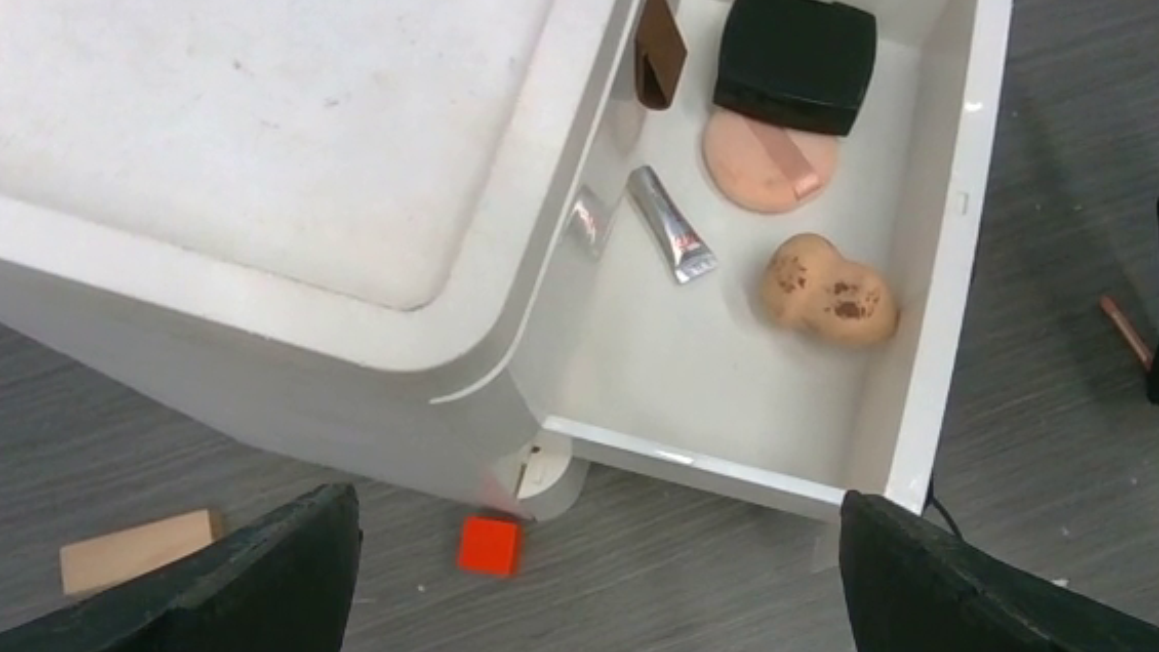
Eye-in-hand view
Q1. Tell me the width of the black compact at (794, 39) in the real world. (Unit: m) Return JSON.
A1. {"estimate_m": 0.065}

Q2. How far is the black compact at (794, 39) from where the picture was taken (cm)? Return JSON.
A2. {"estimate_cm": 38.1}

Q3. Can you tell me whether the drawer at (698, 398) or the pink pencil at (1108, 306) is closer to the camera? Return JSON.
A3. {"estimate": "drawer"}

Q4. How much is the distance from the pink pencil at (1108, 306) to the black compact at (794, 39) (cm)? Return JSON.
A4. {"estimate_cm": 22.3}

